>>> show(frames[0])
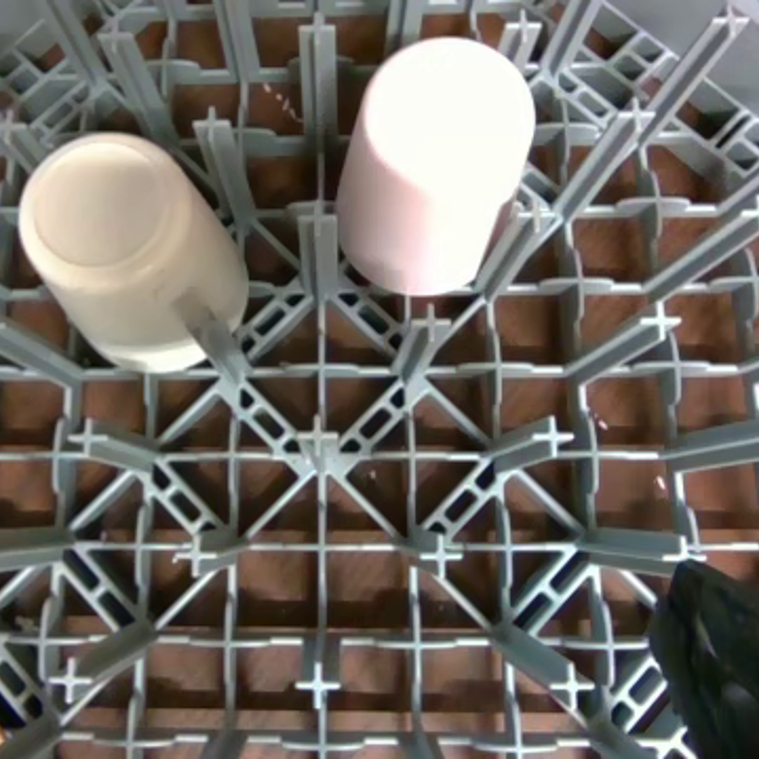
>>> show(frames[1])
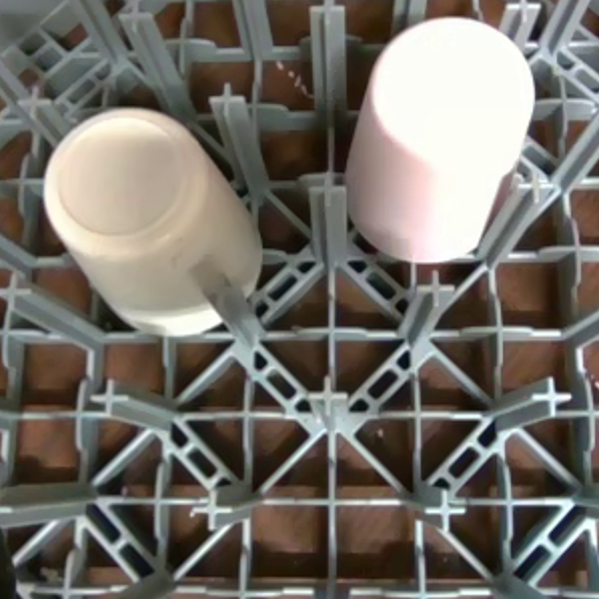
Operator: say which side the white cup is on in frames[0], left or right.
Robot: left
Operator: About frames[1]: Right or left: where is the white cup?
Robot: left
